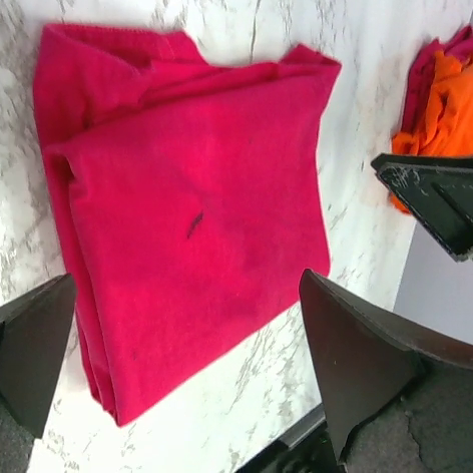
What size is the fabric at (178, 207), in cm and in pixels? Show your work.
Physical size: about 22.1 cm
Edge pixels: (169, 392), (188, 39)
Size in the image = sqrt((188 - 169)^2 + (392 - 39)^2) = 354 px
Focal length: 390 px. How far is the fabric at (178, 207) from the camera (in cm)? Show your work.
Depth = focal length * physical size / size in the image = 390 * 22.1 / 354 = 24.3 cm
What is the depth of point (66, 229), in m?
0.200
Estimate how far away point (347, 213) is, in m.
0.475
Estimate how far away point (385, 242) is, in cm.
59.9
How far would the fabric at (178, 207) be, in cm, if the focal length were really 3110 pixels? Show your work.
Depth = focal length * physical size / size in the image = 3110 * 22.1 / 354 = 194.2 cm
